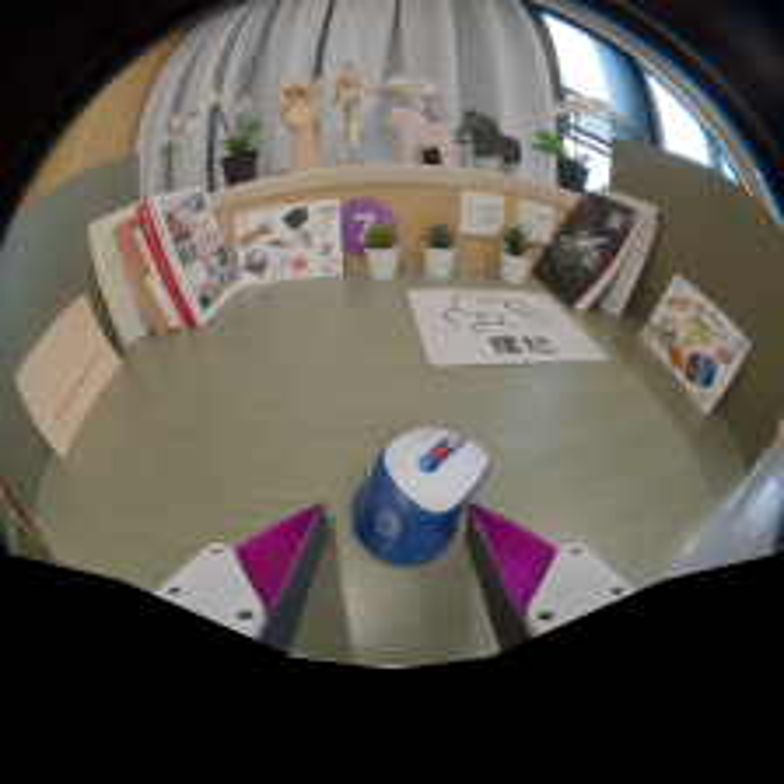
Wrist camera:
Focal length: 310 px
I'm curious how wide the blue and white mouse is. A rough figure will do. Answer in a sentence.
I'd put it at 2 inches.
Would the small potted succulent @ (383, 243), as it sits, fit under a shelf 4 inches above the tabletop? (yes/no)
yes
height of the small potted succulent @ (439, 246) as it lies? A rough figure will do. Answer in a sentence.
I'd say 4 inches.
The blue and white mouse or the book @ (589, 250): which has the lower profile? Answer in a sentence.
The blue and white mouse is less tall.
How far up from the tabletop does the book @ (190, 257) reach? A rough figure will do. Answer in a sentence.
It's 9 inches tall.
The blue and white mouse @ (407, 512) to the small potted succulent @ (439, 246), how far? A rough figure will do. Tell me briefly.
About 18 inches.
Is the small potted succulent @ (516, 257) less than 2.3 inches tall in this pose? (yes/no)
no
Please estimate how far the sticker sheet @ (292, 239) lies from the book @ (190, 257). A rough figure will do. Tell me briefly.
Around 8 inches.
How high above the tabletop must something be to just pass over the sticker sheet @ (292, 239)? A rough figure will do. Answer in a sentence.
It reaches 5 inches.
